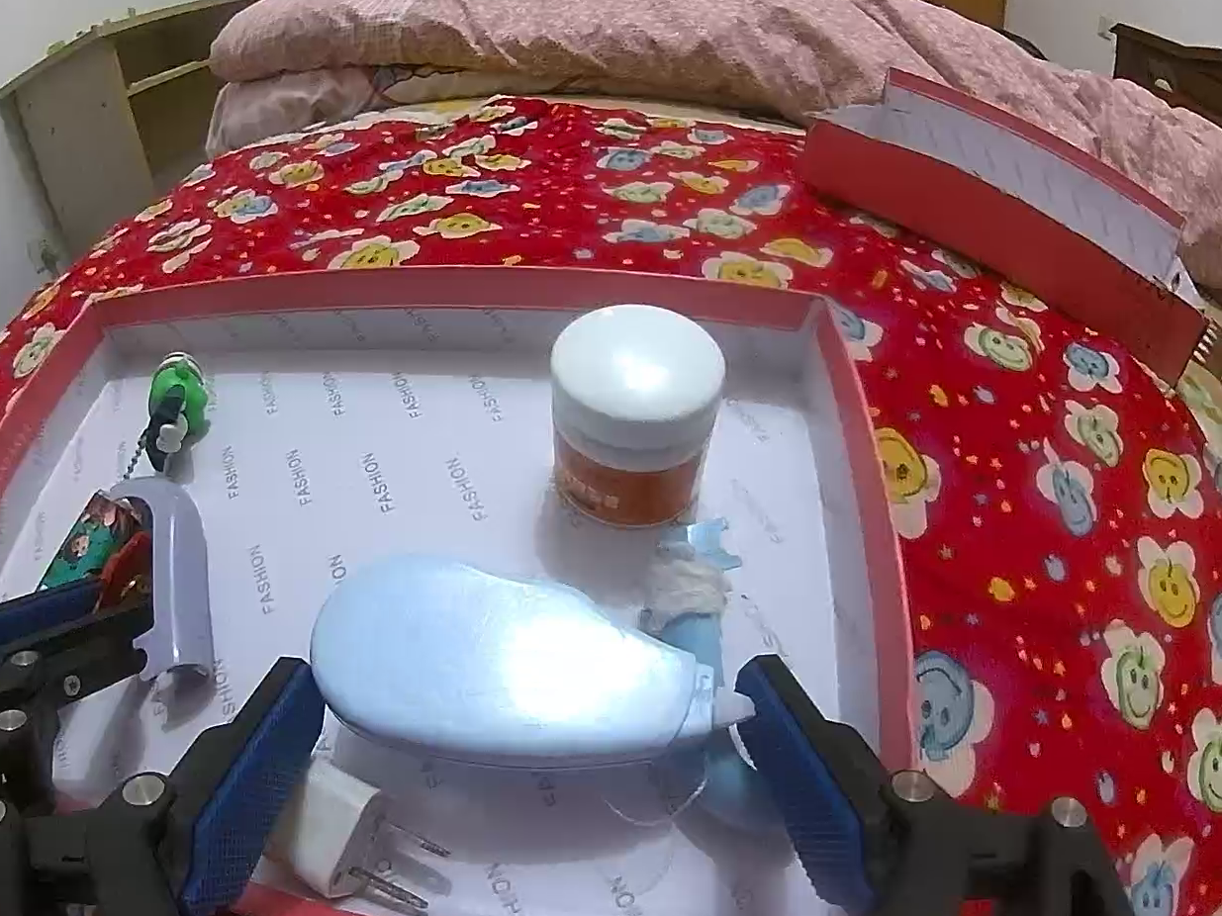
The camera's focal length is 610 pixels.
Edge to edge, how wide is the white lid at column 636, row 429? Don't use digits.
Four centimetres
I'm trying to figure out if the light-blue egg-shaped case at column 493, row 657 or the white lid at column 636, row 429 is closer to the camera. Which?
The light-blue egg-shaped case
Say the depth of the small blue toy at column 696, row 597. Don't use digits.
Thirteen centimetres
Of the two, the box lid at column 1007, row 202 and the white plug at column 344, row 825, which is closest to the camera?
The white plug
